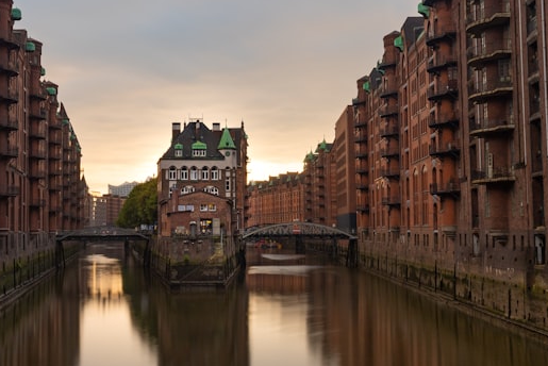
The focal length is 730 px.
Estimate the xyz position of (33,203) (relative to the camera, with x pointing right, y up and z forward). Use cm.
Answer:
(-2297, -199, 6832)

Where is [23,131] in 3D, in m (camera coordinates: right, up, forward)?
(-23.48, 4.85, 67.05)

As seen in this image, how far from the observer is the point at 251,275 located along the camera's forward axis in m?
76.1

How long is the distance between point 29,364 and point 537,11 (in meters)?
27.9

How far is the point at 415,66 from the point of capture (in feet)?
215

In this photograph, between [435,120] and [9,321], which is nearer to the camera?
[9,321]

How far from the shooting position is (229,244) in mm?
67671

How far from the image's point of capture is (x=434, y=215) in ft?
183

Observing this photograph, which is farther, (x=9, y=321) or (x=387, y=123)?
(x=387, y=123)

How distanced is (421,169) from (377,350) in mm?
30272

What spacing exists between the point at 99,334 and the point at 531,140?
23.8 meters

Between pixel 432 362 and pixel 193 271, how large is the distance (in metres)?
32.9

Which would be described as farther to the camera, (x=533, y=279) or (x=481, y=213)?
(x=481, y=213)

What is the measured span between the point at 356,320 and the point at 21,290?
88.5 feet

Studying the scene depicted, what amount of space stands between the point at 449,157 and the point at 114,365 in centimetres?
2932

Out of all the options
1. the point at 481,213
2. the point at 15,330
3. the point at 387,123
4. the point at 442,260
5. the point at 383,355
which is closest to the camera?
the point at 383,355

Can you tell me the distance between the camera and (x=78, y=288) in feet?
204

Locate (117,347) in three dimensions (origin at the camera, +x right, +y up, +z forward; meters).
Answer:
(-7.33, -7.69, 33.81)

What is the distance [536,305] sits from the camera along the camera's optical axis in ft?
111

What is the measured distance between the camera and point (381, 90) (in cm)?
7590

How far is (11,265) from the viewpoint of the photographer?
54.4m

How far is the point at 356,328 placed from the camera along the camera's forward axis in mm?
39306

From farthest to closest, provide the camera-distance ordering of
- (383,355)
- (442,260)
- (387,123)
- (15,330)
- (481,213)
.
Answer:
(387,123)
(442,260)
(481,213)
(15,330)
(383,355)
